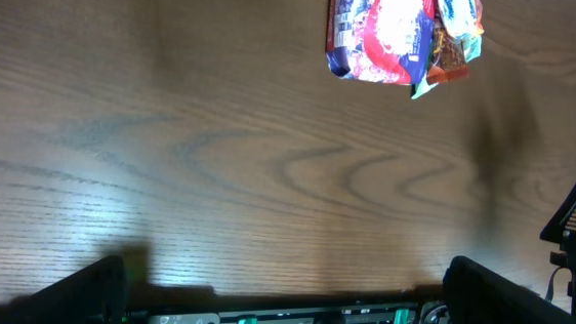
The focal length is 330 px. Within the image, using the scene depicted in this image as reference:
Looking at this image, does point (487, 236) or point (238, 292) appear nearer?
point (238, 292)

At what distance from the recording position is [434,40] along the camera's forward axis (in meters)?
0.389

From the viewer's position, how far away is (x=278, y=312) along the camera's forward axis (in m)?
0.409

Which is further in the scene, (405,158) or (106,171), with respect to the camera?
(405,158)

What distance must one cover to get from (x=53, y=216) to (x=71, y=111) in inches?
4.06

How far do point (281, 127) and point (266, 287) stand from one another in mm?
200

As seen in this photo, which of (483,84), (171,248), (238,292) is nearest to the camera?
(171,248)

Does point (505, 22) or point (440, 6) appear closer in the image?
point (440, 6)

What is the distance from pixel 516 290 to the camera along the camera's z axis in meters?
0.072

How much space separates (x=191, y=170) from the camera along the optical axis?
36.0 cm

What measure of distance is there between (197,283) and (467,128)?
444 millimetres

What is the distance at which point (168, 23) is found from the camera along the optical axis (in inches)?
12.97

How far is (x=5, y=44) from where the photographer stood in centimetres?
28.2

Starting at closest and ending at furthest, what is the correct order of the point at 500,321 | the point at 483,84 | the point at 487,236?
the point at 500,321
the point at 483,84
the point at 487,236

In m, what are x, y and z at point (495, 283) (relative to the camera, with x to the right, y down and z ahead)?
(0.047, 0.028, 0.076)

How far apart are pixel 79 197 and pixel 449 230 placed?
507 mm

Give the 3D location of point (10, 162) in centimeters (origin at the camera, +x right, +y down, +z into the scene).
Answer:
(-25.1, 0.0, 29.6)

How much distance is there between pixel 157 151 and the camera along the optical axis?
1.126 ft

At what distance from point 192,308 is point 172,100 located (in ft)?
0.759

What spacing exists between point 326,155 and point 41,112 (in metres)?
0.303

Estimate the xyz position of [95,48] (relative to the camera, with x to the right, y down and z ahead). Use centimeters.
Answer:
(-18.2, -10.7, 30.8)

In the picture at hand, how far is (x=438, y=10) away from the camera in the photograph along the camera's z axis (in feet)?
1.251

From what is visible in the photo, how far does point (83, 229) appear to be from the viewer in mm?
327
